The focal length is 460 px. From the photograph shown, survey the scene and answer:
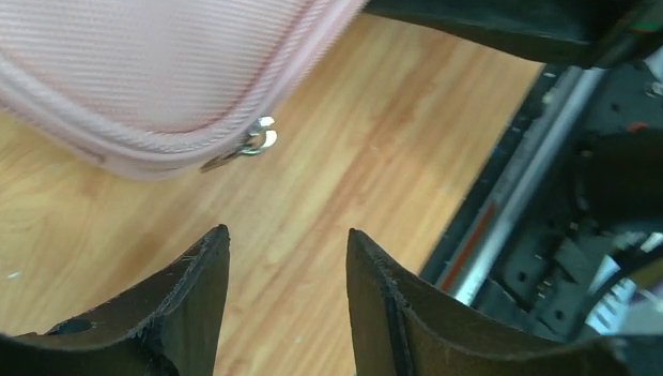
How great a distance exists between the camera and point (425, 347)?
6.9cm

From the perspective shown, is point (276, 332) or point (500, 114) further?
point (500, 114)

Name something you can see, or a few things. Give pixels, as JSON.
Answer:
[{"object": "case", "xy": [128, 20]}]

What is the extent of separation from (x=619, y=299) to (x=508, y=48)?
0.25 m

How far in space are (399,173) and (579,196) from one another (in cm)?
12.6

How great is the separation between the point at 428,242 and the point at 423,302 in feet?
0.59

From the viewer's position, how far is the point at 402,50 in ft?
0.86

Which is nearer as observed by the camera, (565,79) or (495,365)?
(495,365)

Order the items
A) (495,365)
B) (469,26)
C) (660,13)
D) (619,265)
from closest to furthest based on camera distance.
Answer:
(495,365) → (660,13) → (469,26) → (619,265)

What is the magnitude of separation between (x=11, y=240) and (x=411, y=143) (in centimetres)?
19.9

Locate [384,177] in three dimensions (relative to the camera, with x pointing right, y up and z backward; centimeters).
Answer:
(2.8, 0.6, -25.4)

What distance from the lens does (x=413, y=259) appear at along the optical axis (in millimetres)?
261

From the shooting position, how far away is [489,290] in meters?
0.29

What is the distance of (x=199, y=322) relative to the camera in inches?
3.78

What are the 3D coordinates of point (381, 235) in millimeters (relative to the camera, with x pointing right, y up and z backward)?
(26, -25, -252)

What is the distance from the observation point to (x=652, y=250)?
1.085 ft

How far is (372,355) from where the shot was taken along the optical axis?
0.342 ft

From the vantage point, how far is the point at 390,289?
97mm
